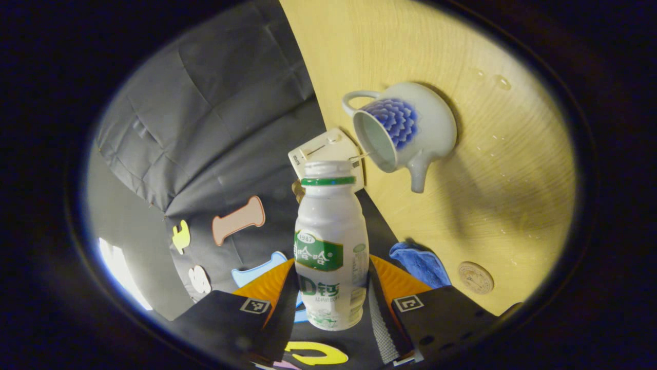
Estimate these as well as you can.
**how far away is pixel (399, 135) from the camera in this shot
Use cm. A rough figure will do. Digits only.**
12

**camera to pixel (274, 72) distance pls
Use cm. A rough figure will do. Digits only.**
45

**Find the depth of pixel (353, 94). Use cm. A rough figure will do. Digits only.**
19

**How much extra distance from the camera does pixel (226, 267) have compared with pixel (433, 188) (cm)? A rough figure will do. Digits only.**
30

